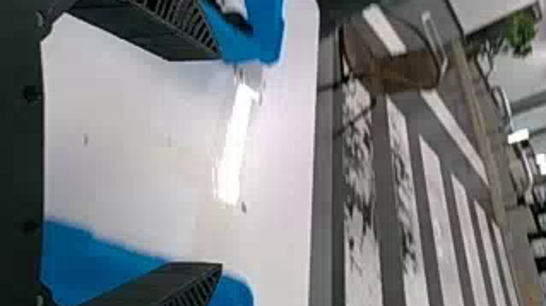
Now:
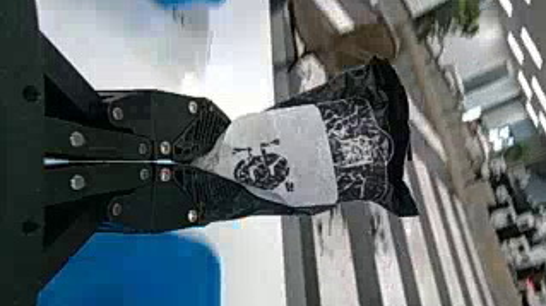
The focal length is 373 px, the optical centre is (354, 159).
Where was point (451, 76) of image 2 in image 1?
[499, 96]
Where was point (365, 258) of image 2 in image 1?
[394, 278]
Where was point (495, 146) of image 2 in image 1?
[542, 170]
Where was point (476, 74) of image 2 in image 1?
[526, 95]
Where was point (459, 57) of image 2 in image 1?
[509, 77]
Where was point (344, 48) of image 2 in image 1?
[388, 76]
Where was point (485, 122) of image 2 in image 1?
[532, 145]
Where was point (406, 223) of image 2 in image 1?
[439, 244]
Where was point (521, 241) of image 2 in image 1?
out of view
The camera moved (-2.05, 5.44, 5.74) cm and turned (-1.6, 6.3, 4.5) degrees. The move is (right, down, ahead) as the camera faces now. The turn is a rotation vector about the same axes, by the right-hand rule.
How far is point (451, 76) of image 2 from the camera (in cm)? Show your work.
Same point in image 1: (499, 96)
Lens distortion: small
Corrected for the turn = (499, 96) rotated by (1.6, -6.3, -4.5) degrees = (449, 78)
Parallax in x = 449 - 451 = -2 px, too small to triangulate
Estimated depth ≈ 761.0 cm
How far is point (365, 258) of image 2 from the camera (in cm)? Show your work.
Same point in image 1: (394, 278)
Lens distortion: small
Corrected for the turn = (394, 278) rotated by (1.6, -6.3, -4.5) degrees = (361, 264)
Parallax in y = 264 - 258 = 6 px, too small to triangulate
Estimated depth ≈ 245.2 cm
